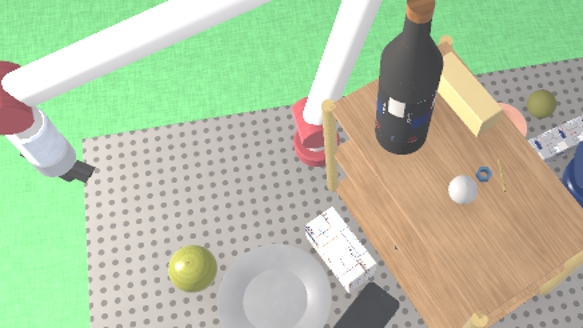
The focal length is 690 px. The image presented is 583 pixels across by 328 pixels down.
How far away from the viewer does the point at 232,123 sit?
4.495ft

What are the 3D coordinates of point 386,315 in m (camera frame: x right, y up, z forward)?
(0.165, -0.265, 1.184)

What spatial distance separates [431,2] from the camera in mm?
708

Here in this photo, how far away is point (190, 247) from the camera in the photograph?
120.4cm

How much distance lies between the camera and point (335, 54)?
3.373ft

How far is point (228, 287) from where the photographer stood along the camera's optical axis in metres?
1.22

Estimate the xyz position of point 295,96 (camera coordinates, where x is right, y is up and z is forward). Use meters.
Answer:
(0.015, 0.226, 2.311)

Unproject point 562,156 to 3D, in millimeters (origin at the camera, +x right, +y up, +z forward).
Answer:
(527, 15, 1287)

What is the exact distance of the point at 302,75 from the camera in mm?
2343

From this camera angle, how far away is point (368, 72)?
7.642ft

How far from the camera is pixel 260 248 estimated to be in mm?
1243

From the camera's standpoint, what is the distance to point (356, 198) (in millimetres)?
1276
